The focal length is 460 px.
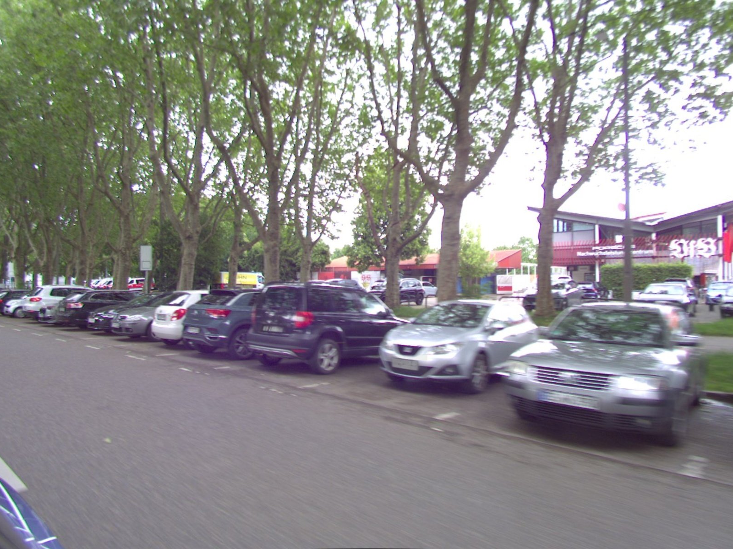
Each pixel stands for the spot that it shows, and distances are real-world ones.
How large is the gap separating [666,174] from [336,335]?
62.9ft

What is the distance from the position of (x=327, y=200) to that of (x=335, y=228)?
4368 millimetres

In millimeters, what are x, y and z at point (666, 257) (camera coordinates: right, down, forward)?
(22163, -1213, 33581)

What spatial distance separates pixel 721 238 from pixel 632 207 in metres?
22.8

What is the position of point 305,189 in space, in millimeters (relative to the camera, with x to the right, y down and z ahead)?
(-3952, -5360, 29522)

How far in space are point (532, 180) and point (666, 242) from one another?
53.1ft

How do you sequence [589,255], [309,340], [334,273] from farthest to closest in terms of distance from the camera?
[334,273] → [589,255] → [309,340]

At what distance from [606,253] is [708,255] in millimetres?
6529

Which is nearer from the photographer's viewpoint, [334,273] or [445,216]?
[445,216]

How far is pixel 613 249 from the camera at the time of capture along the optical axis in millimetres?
35779

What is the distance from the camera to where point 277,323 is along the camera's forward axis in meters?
8.23

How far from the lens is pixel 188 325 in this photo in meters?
10.0

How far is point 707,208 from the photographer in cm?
3210

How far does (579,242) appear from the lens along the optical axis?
38161 millimetres

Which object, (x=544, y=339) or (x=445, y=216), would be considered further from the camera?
(x=445, y=216)

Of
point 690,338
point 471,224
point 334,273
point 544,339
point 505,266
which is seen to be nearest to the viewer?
point 690,338

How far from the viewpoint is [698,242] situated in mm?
32294

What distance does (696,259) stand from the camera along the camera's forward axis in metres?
34.4

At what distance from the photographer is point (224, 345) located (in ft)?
31.4

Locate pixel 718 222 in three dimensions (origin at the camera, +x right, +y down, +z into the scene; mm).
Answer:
(26847, -3846, 34554)

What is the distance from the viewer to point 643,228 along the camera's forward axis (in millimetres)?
34877

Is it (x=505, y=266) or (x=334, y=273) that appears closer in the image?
(x=505, y=266)

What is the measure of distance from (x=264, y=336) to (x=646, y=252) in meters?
34.8
